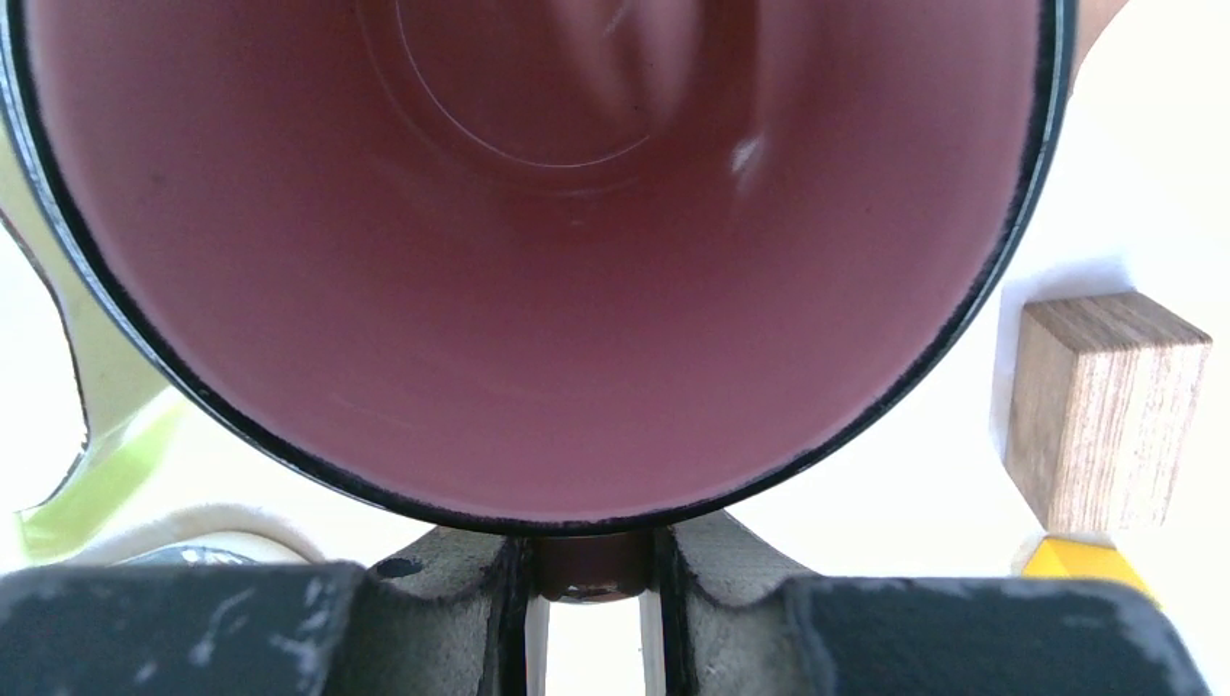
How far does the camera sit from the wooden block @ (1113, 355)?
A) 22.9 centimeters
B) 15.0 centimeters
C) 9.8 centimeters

B

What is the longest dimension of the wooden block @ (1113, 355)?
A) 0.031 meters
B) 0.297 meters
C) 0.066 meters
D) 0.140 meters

C

